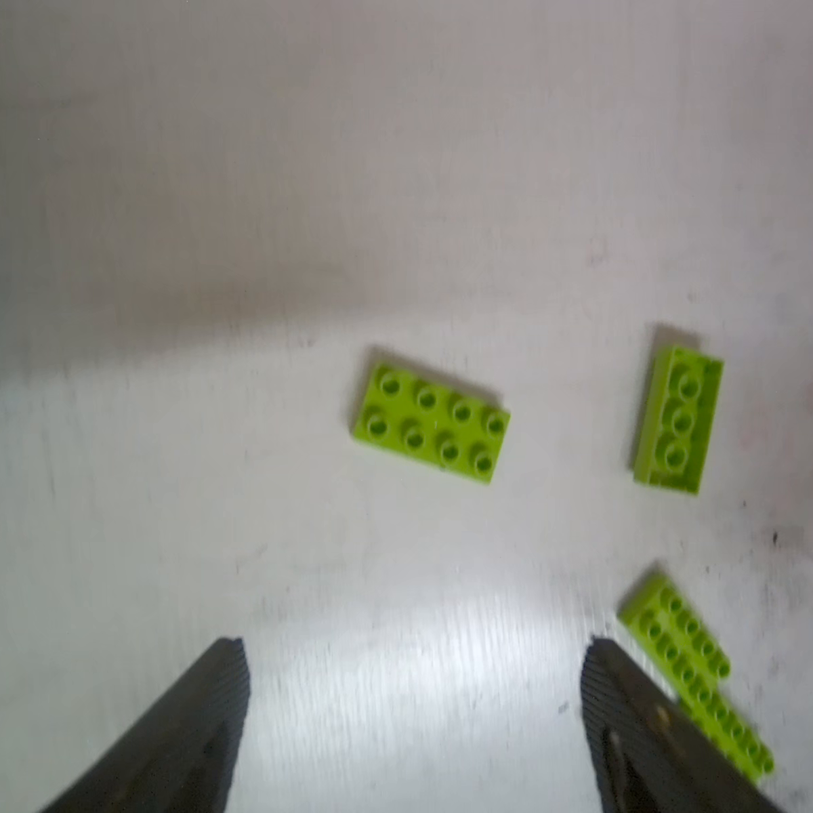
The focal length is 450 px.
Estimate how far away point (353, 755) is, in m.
0.20
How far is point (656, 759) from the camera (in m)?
0.07
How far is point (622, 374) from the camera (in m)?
0.22
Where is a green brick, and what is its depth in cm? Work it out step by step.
Position in the image: (442, 427)
Endpoints: (364, 398), (500, 446)
Size in pixels = √((500 − 364)² + (446 − 398)²) = 144 px
Physical size ≈ 6.1 cm
Distance = focal length × physical size ÷ size in pixels = 450 × 6.1 ÷ 144 = 19.1 cm
